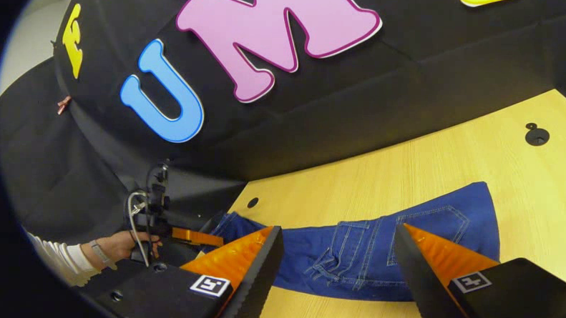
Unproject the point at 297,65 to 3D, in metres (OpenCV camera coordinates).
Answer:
(0.022, -0.199, 0.398)

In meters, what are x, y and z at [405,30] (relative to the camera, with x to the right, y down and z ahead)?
(0.195, -0.241, 0.282)

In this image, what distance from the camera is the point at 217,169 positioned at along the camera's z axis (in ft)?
2.412

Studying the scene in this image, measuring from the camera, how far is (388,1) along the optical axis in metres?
0.255

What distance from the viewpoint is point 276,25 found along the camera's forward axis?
0.348 metres

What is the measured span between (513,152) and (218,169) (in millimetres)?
784

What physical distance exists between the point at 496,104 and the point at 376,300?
1.597ft

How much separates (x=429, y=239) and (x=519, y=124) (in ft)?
1.402

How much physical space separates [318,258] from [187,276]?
34.5 centimetres

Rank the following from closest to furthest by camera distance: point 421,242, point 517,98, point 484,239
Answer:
1. point 421,242
2. point 484,239
3. point 517,98

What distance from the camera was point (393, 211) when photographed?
385 millimetres

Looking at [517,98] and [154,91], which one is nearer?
[517,98]

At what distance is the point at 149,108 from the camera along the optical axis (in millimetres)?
600

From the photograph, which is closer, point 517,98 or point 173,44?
point 517,98

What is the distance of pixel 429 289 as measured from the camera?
74 mm

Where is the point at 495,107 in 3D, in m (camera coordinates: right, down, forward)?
(0.445, -0.109, 0.317)

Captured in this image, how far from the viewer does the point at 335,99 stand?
0.437 metres

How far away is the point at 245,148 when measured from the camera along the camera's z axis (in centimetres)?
63.1

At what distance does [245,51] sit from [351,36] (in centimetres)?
21.2

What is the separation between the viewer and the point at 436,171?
370 millimetres

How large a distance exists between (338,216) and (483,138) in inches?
14.31

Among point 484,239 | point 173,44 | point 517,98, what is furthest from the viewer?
point 173,44

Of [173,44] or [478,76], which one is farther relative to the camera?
[173,44]
